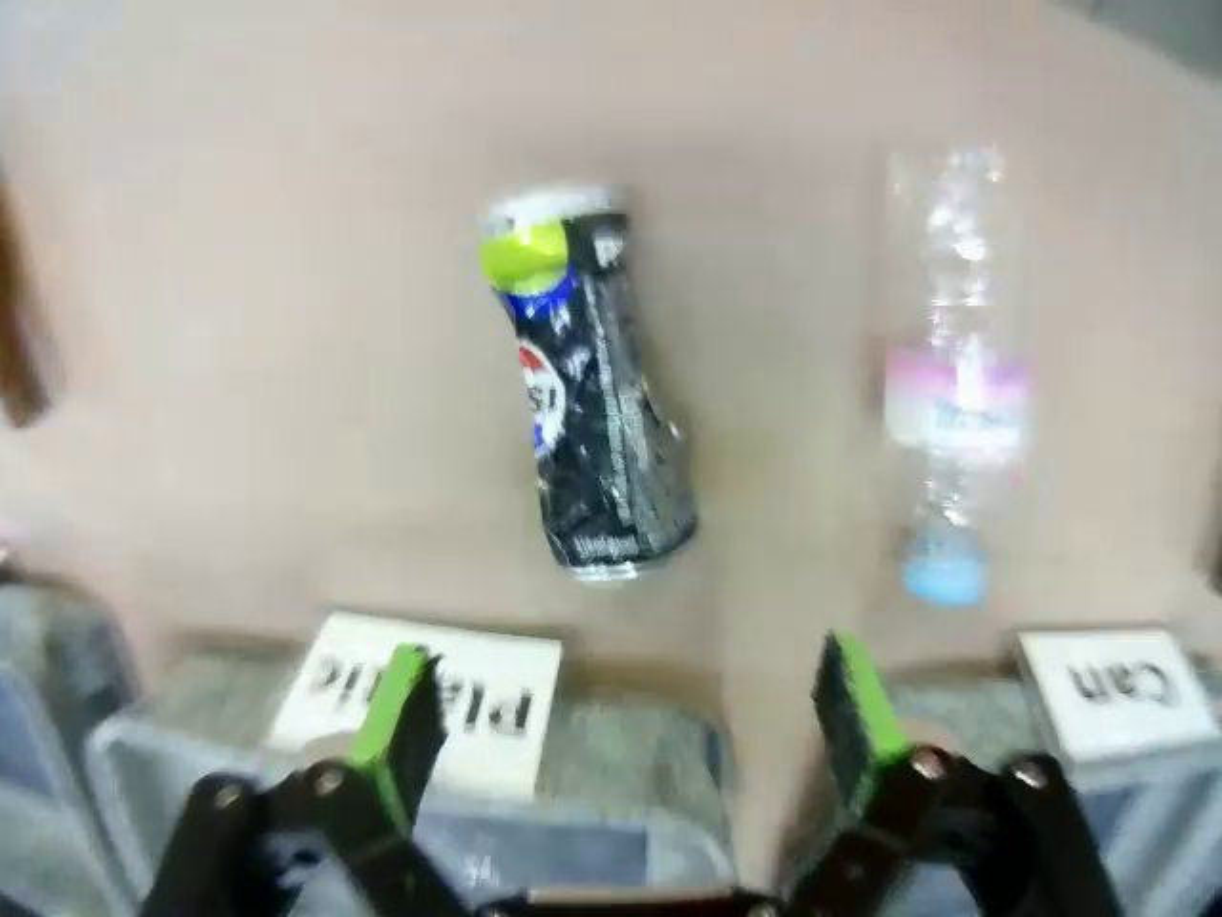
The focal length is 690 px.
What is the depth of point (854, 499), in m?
0.28
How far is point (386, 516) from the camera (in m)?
0.29
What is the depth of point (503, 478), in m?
0.28
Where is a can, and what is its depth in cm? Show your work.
Pixel: (589, 404)
Opposite edges: (544, 187), (636, 576)
Size in the image = √((636 - 544)² + (576 - 187)²) = 400 px
Real size ≈ 13.3 cm
Depth = focal length · real size / size in the image = 690 · 13.3 / 400 = 22.9 cm
